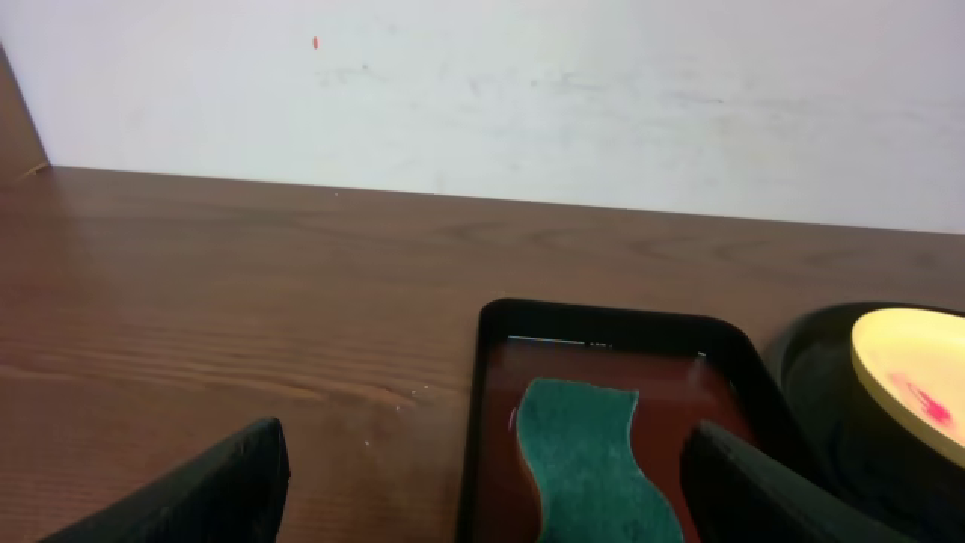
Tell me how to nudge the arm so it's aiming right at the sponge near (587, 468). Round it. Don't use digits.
five centimetres right, thirteen centimetres down

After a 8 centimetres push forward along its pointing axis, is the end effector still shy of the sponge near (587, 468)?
yes

